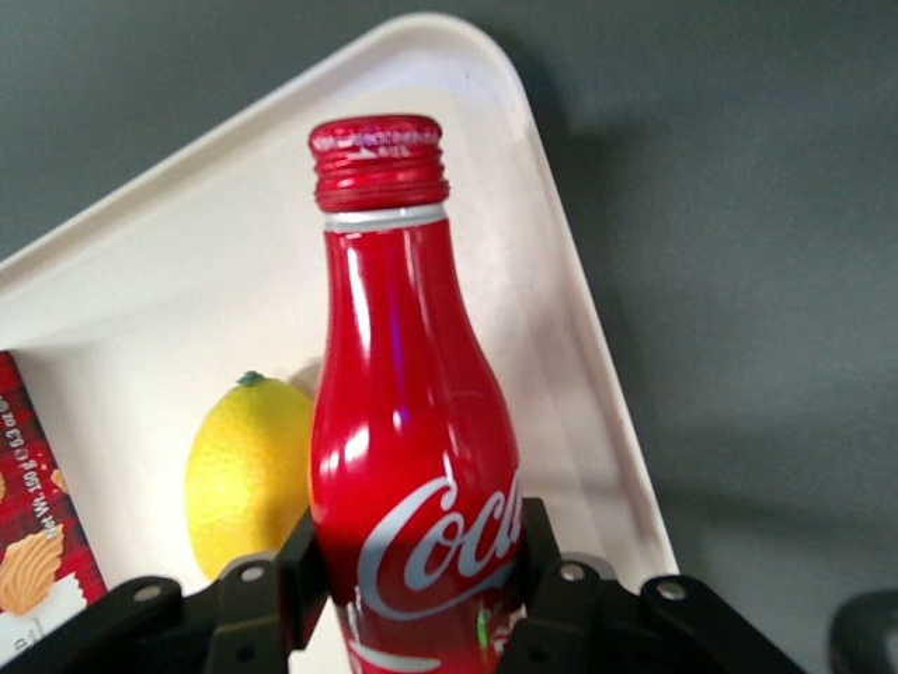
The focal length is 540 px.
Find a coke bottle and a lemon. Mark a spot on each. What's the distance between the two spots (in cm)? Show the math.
Coke bottle: pixel (413, 464), depth ≈ 10.9 cm
Lemon: pixel (247, 492), depth ≈ 16.2 cm
Difference across the image ≈ 5.8 cm
Depth difference = 16.2 - 10.9 = 5.3 cm
Straight-line distance = √(difference across the image² + depth difference²) = √(5.8² + 5.3²) = 7.9 cm
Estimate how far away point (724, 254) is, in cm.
14.7
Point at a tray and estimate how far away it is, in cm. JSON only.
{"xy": [185, 281], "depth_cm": 21.8}
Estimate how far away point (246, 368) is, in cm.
21.5
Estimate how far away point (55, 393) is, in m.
0.26
